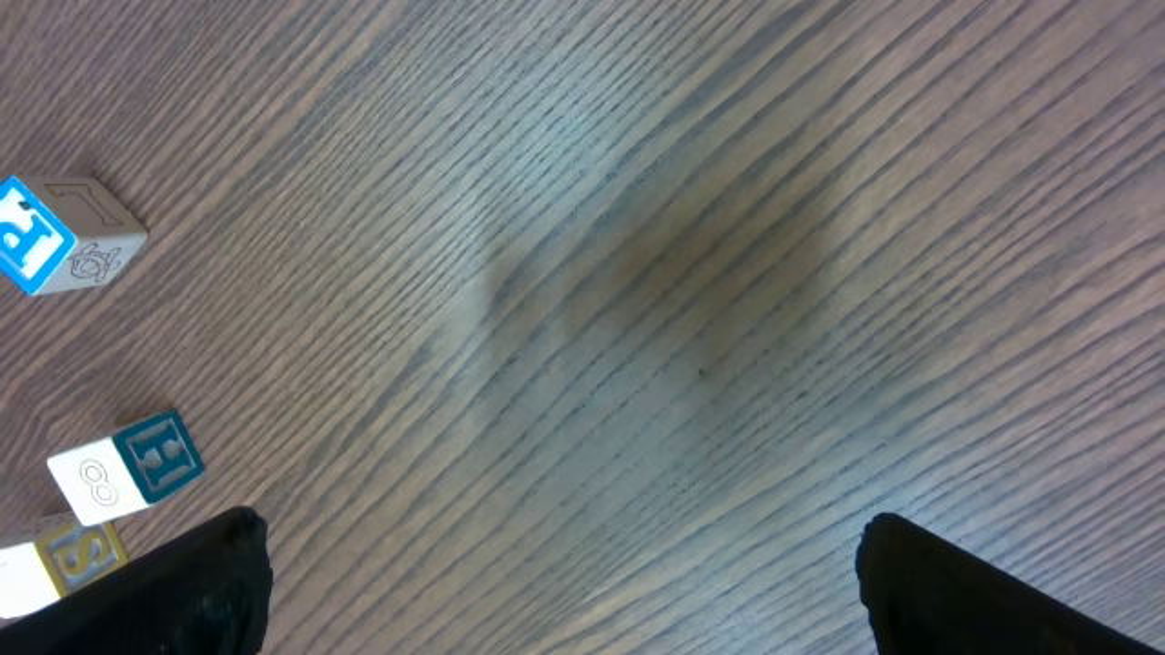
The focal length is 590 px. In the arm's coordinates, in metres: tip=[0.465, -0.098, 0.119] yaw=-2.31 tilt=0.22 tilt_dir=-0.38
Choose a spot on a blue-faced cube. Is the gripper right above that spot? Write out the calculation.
Blue-faced cube: pixel (70, 233)
Where the gripper would land: (606, 346)
Error right in the picture ≈ -0.186 m
Error up in the picture ≈ 0.040 m
Picture right, in the arm's axes = (cos(yaw), sin(yaw)) = (cos(-2.31), sin(-2.31)) = (-0.674, -0.739)
Picture up, in the arm's axes = (-sin(yaw), cos(yaw)) = (0.739, -0.674)
Move = error right × picture right + error up × picture up = -0.186 × (-0.674, -0.739) + 0.040 × (0.739, -0.674) = (0.155, 0.110) m
New position = tip + move = (0.465, -0.098) + (0.155, 0.110) = (0.620, 0.012) m
Distance to move = √(0.155² + 0.110²) = 0.190 m
Lined up (within 0.02 m)? 0.190 ≥ 0.02, so no
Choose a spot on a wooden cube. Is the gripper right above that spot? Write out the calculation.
Wooden cube: pixel (59, 554)
Where the gripper would land: (606, 346)
Error right in the picture ≈ -0.221 m
Error up in the picture ≈ -0.090 m
Picture right, in the arm's axes = (cos(yaw), sin(yaw)) = (cos(-2.31), sin(-2.31)) = (-0.674, -0.739)
Picture up, in the arm's axes = (-sin(yaw), cos(yaw)) = (0.739, -0.674)
Move = error right × picture right + error up × picture up = -0.221 × (-0.674, -0.739) + (-0.090) × (0.739, -0.674) = (0.082, 0.224) m
New position = tip + move = (0.465, -0.098) + (0.082, 0.224) = (0.547, 0.126) m
Distance to move = √(0.082² + 0.224²) = 0.239 m
Lined up (within 0.02 m)? 0.239 ≥ 0.02, so no
